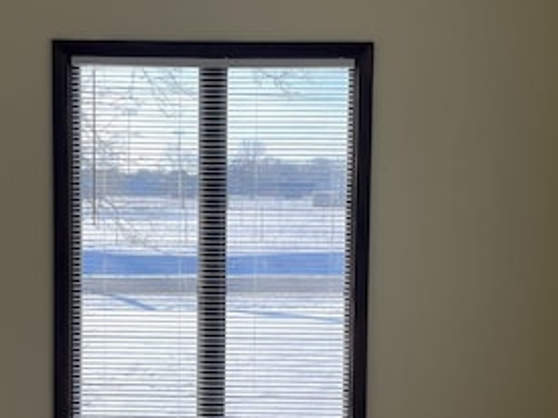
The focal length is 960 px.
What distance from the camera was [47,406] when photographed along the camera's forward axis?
387cm

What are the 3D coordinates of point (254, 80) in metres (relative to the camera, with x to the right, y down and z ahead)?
(-0.10, -0.52, 3.88)

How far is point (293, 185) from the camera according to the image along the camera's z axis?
389 cm

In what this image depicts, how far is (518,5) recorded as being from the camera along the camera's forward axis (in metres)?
3.83

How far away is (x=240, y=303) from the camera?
154 inches

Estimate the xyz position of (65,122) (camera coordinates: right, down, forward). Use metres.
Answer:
(-0.86, -0.35, 3.84)

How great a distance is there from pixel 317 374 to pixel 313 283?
1.24 feet

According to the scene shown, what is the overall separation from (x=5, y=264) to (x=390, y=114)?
5.49 ft

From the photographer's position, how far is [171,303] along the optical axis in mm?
3907

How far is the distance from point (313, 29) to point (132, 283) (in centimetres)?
126

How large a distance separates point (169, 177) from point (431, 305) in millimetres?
1180

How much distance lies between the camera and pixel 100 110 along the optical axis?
388 cm

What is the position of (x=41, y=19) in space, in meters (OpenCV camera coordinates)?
(-0.95, -0.76, 3.84)

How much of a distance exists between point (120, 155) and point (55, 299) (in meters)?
0.65

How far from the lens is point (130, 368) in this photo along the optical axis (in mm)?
3913

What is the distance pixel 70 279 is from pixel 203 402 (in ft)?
2.47

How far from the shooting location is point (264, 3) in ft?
12.6

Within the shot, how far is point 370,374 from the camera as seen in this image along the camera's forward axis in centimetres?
387
